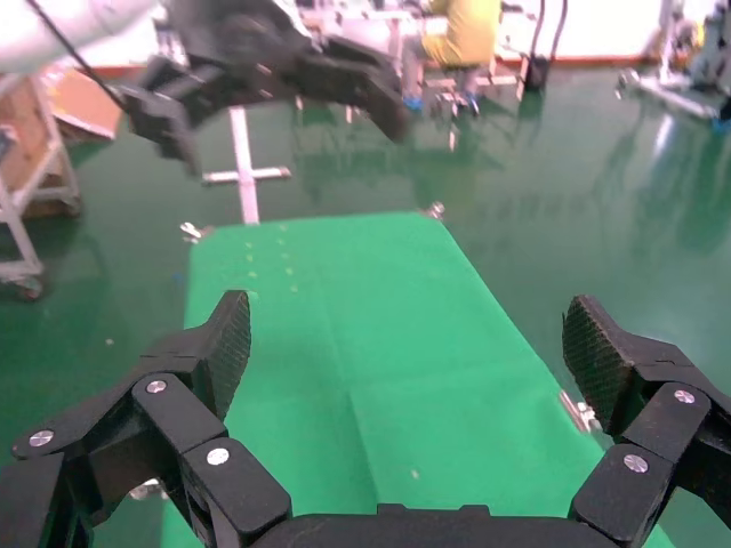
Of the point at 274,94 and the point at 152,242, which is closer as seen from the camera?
the point at 274,94

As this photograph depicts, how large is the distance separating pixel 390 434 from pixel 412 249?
0.48m

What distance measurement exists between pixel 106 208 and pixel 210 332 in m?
2.34

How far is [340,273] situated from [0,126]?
128.4 cm

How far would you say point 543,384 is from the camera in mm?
775

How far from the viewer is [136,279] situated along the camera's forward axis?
5.746ft

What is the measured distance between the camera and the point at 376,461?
26.95 inches

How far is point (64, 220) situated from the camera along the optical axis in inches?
82.77

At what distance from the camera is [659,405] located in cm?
9.5

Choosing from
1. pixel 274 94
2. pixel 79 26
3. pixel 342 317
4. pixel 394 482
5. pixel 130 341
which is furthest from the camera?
pixel 130 341

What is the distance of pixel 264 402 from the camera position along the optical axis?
0.78 metres

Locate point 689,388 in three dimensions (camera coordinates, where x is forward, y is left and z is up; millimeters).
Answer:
(100, -67, -24)

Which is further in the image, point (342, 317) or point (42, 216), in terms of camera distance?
point (42, 216)

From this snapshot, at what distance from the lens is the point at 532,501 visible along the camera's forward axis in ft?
2.05

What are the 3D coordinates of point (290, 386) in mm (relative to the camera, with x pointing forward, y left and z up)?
(806, 120, -182)

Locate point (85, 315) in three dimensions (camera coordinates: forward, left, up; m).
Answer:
(1.603, 0.893, -0.133)

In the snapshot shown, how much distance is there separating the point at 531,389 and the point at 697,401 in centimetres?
71.5

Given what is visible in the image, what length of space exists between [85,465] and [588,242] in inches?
88.08

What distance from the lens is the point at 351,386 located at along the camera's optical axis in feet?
2.62

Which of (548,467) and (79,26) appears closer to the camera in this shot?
(79,26)

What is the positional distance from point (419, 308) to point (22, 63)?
681mm

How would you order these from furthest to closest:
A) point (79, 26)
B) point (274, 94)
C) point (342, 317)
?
point (342, 317)
point (79, 26)
point (274, 94)

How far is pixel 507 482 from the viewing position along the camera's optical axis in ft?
2.12
